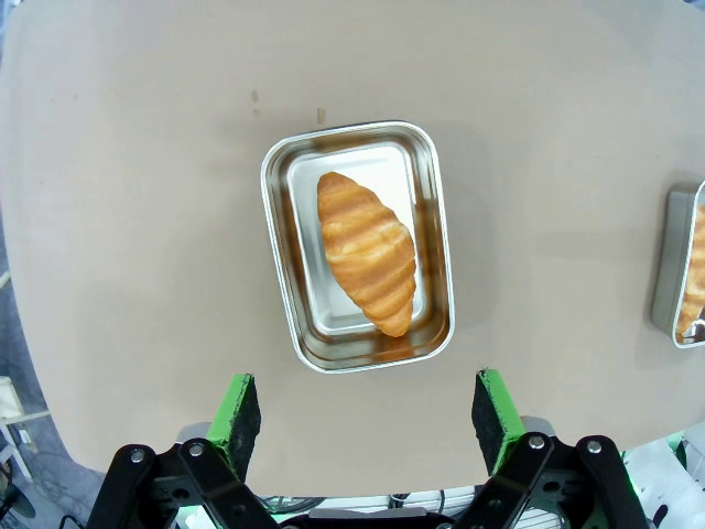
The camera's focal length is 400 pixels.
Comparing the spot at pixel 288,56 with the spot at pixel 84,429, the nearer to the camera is the spot at pixel 288,56.
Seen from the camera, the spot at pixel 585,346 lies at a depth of 37 cm.
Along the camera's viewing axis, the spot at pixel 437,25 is 29 cm out.
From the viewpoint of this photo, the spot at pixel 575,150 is 32 cm away.
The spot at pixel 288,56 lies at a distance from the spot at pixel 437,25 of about 13 cm.
